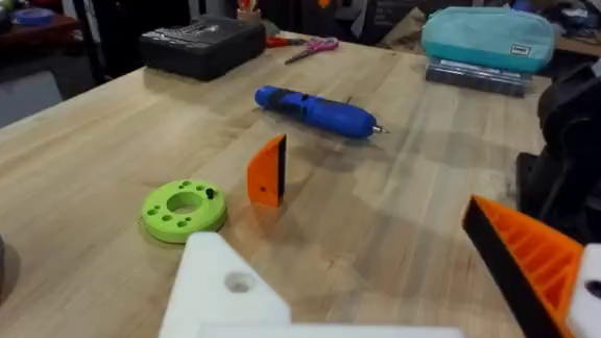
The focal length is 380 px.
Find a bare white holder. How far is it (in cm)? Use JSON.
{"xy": [229, 303], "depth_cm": 12.1}
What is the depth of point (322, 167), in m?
0.510
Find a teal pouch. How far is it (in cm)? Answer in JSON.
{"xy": [485, 38], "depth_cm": 71.7}
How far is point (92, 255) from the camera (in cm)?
37.3
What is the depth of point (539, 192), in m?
0.421
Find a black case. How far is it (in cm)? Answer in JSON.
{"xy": [203, 44], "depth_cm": 71.7}
